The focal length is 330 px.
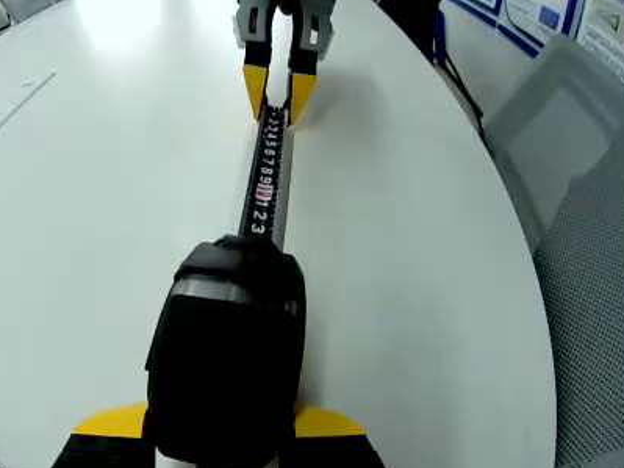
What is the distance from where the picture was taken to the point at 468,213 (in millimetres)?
256

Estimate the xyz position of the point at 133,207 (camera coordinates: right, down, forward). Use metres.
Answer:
(-0.120, -0.020, 0.200)

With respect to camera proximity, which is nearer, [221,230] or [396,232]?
[221,230]

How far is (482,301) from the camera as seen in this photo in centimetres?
20.6

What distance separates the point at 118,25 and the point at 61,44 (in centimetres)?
11.7

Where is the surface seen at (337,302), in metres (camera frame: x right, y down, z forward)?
(0.015, 0.039, 0.185)

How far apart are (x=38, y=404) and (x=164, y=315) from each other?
4.93 inches

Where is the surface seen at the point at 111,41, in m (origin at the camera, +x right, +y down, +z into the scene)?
(-0.306, -0.333, 0.405)

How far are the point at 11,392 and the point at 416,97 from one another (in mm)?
471

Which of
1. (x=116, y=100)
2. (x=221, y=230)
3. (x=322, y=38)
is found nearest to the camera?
(x=221, y=230)

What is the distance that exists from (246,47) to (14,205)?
0.23 meters

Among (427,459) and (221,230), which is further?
(221,230)

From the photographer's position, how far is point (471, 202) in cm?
26.6

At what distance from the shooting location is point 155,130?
255mm

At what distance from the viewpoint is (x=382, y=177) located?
0.852 feet

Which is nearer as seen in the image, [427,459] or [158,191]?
[427,459]

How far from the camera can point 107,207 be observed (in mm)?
196

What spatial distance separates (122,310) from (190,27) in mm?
501

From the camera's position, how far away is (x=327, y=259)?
202 millimetres

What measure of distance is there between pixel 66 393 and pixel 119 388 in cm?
3.1

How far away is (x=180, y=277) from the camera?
8.3cm

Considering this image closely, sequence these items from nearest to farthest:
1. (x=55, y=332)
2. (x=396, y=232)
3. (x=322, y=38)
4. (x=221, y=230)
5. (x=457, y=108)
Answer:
(x=55, y=332), (x=221, y=230), (x=396, y=232), (x=322, y=38), (x=457, y=108)

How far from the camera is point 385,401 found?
155 mm
